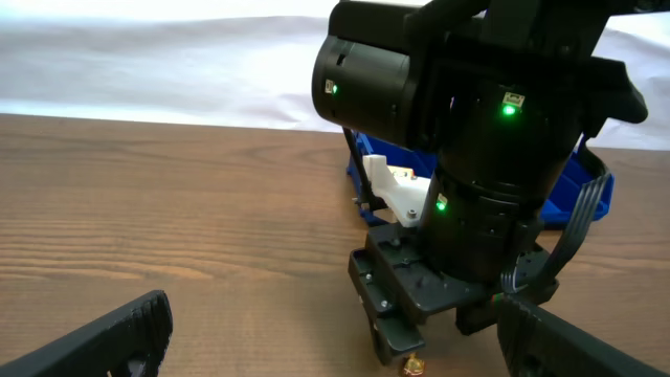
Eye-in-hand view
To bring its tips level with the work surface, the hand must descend 16.5cm.
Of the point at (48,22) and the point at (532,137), the point at (48,22) is lower.
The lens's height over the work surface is 24.6cm.
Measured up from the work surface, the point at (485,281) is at 11.8cm.
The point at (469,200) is 16.4cm above the work surface.
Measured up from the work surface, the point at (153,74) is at 8.2cm.
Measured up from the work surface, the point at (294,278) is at 0.0cm.
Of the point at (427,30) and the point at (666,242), the point at (666,242) is lower.
